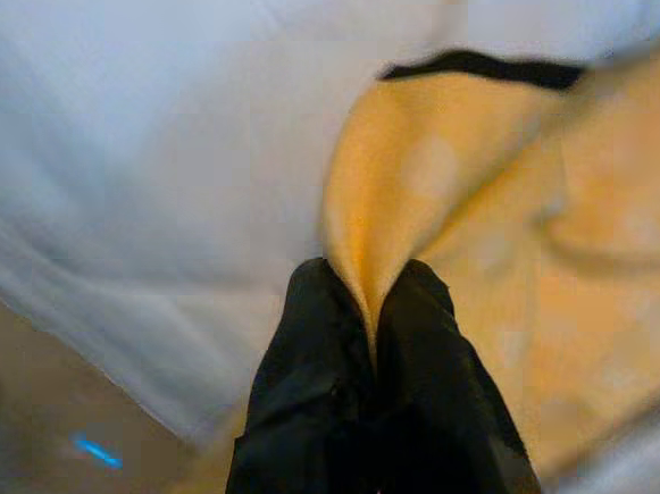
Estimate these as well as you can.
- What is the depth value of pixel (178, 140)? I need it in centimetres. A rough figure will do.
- 16 centimetres
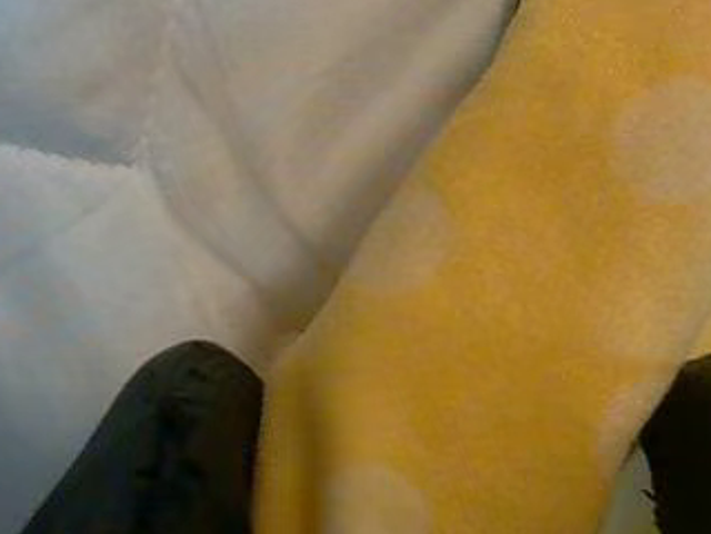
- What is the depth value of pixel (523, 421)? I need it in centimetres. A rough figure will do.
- 8 centimetres
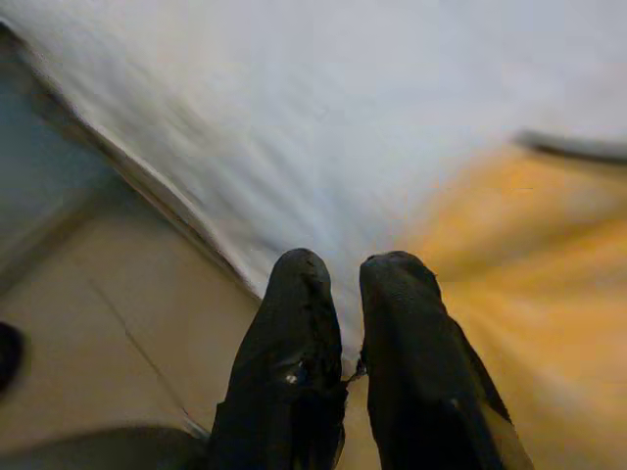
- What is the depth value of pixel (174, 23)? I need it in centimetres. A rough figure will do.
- 31 centimetres
